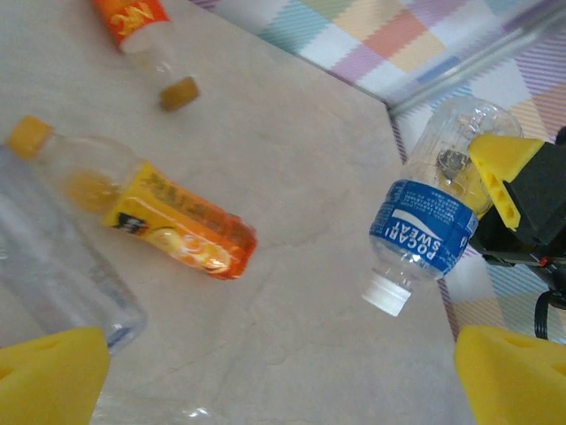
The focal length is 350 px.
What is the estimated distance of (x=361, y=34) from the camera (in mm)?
599

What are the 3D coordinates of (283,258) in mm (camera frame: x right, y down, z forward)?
(7, 56, 427)

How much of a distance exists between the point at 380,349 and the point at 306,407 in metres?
0.171

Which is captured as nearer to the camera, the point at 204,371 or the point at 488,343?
the point at 488,343

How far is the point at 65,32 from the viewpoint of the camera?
32.8 centimetres

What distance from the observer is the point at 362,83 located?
2.418ft

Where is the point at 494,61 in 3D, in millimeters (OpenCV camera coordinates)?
(442, -309, 699)

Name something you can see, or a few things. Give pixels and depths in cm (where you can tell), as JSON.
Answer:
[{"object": "yellow-orange bottle", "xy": [168, 222], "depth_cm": 27.6}, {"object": "clear bottle", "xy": [49, 266]}, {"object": "loose yellow-brown cap", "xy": [178, 93], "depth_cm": 35.3}]

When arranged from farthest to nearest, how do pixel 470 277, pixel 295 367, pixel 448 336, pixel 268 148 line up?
pixel 470 277
pixel 448 336
pixel 268 148
pixel 295 367

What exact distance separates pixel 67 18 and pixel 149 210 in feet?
0.739

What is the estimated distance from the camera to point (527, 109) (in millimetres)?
665

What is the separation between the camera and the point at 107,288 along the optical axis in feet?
0.784

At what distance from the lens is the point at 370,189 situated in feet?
2.063

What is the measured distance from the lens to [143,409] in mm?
270

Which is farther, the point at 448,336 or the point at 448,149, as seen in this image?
the point at 448,336

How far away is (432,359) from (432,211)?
46.3 cm

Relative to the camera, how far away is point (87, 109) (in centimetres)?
31.8

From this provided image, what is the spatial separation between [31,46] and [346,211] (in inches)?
17.16
